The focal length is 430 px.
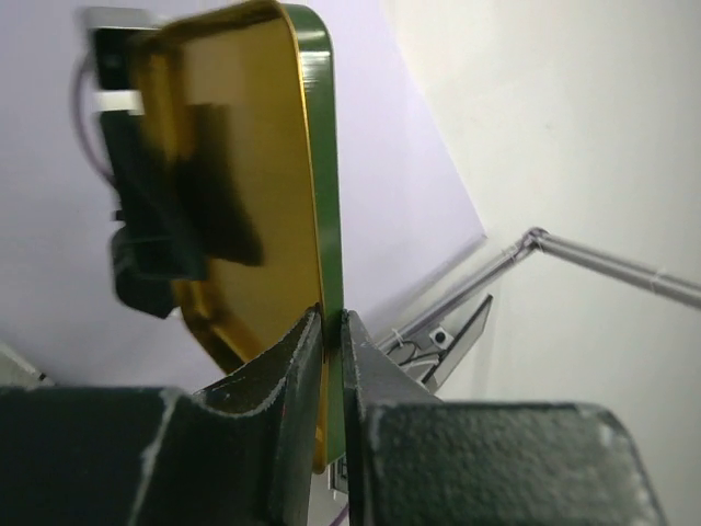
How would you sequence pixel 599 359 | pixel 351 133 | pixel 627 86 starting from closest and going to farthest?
pixel 351 133 < pixel 627 86 < pixel 599 359

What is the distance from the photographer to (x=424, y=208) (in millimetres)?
997

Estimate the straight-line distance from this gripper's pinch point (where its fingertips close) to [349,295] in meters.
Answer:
0.820

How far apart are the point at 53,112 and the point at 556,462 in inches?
33.08

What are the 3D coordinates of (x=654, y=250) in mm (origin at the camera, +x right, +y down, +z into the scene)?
(922, -46, 1279)

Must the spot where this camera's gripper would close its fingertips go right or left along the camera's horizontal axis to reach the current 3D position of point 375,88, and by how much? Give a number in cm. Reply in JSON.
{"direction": "right", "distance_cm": 5.9}

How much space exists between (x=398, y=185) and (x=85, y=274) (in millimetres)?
638

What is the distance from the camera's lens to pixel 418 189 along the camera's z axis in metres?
0.977

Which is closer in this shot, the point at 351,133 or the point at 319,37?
the point at 319,37

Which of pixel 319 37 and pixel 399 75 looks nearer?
pixel 319 37

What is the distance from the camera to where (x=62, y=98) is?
0.667 m

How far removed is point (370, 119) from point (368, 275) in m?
0.336

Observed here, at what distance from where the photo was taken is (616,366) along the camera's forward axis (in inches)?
53.08

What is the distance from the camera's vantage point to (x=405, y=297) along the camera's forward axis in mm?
1034

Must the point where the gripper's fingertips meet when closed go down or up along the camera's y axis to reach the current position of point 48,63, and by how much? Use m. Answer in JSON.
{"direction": "up", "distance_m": 0.328}

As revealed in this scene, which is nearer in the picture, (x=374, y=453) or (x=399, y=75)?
(x=374, y=453)

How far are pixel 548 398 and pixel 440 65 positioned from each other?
101.4cm

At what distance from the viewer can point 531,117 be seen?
104.9 cm

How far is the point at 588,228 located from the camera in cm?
119.7

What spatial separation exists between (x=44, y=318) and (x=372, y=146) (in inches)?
27.60

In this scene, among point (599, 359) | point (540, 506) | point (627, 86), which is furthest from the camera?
point (599, 359)

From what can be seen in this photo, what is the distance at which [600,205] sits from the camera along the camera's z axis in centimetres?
118.5

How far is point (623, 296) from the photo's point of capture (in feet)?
4.187

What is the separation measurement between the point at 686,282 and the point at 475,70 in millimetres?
611

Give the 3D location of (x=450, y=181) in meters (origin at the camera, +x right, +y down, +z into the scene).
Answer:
(0.239, -0.199, 1.009)

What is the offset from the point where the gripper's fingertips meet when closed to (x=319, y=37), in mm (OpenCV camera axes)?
(-1, -74, -44)

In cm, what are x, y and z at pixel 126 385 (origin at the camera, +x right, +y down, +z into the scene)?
(-43.3, 23.2, 82.7)
